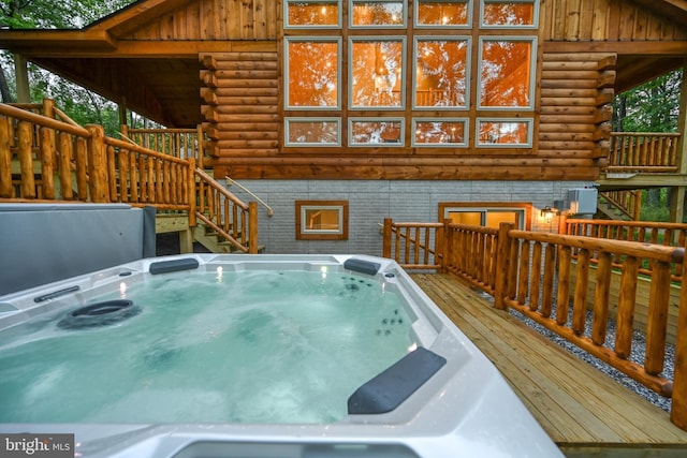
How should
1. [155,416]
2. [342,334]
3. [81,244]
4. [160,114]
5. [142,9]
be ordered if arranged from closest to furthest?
[155,416]
[342,334]
[81,244]
[142,9]
[160,114]

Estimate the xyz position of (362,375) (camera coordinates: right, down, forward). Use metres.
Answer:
(0.09, 0.73, 1.41)

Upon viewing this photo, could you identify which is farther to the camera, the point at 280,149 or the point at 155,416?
the point at 280,149

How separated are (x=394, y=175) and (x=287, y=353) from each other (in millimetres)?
4091

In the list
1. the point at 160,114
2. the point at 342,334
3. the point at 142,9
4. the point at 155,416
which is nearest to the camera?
the point at 155,416

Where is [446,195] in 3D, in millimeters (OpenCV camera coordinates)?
(1882, -611, 5188)

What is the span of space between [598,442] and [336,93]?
209 inches

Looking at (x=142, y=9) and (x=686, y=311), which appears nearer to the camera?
(x=686, y=311)

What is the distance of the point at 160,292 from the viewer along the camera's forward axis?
8.34ft

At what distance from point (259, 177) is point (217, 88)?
177 cm

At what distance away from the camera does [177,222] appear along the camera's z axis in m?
4.15

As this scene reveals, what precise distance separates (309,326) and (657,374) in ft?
6.28

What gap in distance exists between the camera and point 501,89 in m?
5.07

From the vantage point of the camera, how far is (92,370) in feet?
4.68

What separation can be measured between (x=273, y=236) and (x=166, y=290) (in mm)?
2707

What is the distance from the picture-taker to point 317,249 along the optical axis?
530cm

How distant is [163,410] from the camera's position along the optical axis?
116cm

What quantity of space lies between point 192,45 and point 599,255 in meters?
6.42

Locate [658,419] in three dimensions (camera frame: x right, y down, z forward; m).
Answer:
(1.38, 0.83, 1.23)

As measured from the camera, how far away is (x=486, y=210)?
17.2 ft

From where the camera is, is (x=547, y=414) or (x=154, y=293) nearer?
(x=547, y=414)

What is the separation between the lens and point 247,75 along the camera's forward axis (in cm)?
511

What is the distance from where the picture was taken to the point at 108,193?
3.02m
